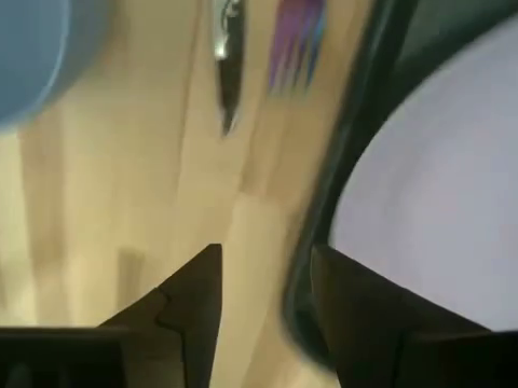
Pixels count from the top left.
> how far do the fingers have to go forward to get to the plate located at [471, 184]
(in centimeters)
9
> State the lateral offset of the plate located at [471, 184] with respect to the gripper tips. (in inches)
5 to the right
